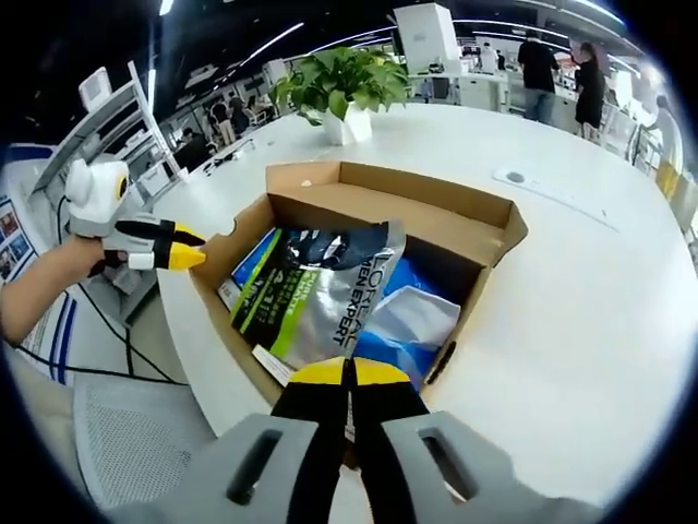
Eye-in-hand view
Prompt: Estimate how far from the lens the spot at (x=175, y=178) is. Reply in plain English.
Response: The distance from the camera to the spot at (x=175, y=178) is 1529 millimetres.

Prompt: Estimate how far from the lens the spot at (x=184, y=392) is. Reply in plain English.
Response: The distance from the camera to the spot at (x=184, y=392) is 205 millimetres.

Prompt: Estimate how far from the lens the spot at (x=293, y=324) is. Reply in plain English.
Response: The distance from the camera to the spot at (x=293, y=324) is 162 millimetres.

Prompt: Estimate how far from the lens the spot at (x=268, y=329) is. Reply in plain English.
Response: The distance from the camera to the spot at (x=268, y=329) is 174 millimetres.

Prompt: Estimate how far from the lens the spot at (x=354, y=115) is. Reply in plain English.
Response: The distance from the camera to the spot at (x=354, y=115) is 545 millimetres.

